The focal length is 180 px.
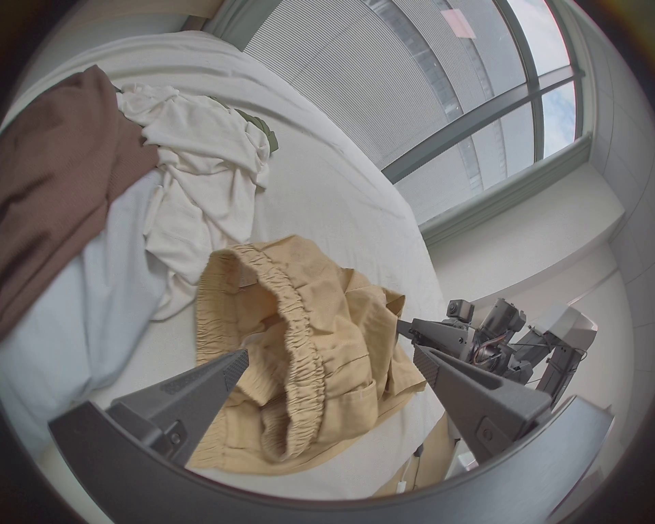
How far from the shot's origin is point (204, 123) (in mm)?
151

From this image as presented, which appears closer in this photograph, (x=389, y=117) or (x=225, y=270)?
(x=225, y=270)

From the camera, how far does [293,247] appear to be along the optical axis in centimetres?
17.8

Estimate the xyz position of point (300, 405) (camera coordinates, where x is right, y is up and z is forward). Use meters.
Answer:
(-0.020, -0.104, 0.106)

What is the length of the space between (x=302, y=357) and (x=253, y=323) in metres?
0.072

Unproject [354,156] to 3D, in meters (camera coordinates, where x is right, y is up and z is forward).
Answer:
(0.133, 0.526, 0.790)

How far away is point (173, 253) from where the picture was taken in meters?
0.119

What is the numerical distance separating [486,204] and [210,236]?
2159 mm

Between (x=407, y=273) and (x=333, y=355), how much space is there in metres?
0.534

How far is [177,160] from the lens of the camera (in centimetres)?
13.0

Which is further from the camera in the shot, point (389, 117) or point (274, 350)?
point (389, 117)

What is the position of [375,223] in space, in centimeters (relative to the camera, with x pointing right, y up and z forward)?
(15.1, 12.5, 54.8)

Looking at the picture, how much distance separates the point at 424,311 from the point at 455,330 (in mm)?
480

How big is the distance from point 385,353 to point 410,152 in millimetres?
1544

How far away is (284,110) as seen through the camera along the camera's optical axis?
42.9cm

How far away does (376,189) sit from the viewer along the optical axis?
0.752 meters

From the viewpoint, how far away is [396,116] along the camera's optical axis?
967 millimetres

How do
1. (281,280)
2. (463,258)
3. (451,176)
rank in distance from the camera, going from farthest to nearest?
(463,258)
(451,176)
(281,280)

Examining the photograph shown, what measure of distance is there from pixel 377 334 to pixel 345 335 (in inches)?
2.64

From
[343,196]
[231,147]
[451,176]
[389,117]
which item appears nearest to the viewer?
[231,147]

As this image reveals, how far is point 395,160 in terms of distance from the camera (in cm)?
129.9

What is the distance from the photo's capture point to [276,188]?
27.7 centimetres
